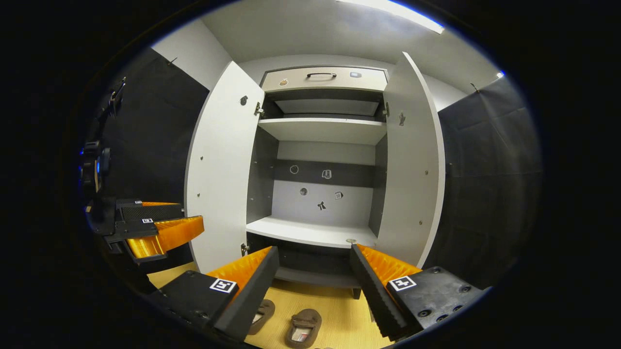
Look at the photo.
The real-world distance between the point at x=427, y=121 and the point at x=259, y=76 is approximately 185 cm.
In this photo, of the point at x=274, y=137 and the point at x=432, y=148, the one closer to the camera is the point at x=432, y=148.
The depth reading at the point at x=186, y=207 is 26 cm.
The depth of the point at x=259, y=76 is 134 cm.
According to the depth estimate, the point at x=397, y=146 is 38 cm from the camera.
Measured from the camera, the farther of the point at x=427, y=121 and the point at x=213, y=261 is the point at x=213, y=261.
